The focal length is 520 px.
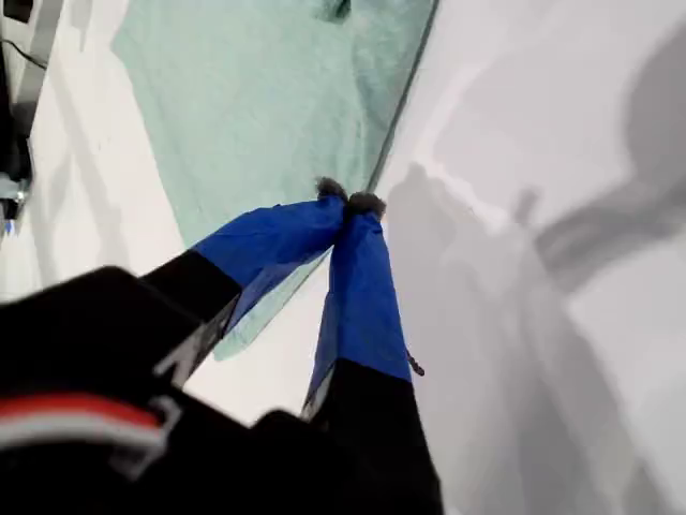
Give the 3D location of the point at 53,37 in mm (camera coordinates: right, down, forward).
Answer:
(-266, -204, 492)

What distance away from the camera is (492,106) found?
19.1 cm

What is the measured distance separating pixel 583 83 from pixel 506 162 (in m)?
0.03

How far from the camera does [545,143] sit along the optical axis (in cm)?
17.7

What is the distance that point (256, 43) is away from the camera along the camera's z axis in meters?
0.27

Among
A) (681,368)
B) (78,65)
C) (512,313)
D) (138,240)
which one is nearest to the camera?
(681,368)

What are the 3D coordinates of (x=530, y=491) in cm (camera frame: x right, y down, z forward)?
(6.5, 8.0, 18.1)

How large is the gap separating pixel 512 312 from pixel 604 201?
0.155 feet

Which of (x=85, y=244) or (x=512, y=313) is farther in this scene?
(x=85, y=244)

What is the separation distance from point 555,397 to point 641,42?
0.11 m

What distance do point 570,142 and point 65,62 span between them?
0.45 meters

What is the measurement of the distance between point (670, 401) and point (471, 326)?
0.214 ft

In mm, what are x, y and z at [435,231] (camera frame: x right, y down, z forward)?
(38, -10, 206)

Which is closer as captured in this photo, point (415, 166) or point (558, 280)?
point (558, 280)

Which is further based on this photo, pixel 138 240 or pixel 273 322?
pixel 138 240

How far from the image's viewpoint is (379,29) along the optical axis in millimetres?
217

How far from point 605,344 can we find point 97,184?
38.1 centimetres

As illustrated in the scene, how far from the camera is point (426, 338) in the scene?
209 millimetres

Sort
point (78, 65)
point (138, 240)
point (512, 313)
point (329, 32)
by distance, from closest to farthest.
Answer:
point (512, 313), point (329, 32), point (138, 240), point (78, 65)

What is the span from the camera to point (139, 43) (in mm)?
363

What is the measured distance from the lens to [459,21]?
7.92 inches

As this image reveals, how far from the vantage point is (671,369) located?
0.502 feet

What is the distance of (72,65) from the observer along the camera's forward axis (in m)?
0.45
